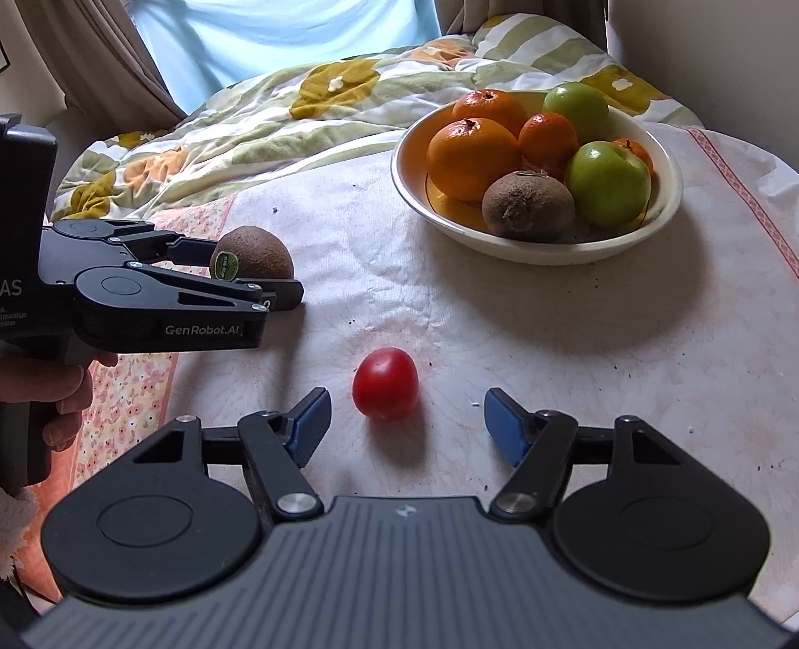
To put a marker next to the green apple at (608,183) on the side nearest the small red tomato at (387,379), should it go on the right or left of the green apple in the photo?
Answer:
Left.
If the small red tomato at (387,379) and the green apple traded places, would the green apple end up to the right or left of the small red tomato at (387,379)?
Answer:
Left.
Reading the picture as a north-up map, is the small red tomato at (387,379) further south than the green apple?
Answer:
Yes.
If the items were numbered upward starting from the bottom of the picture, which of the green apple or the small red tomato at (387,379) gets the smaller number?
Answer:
The small red tomato.
